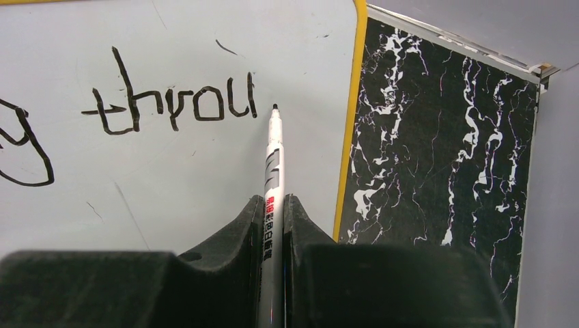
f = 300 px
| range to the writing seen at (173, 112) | 6.9 in |
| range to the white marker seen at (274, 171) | 5.7 in |
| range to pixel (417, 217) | 15.4 in |
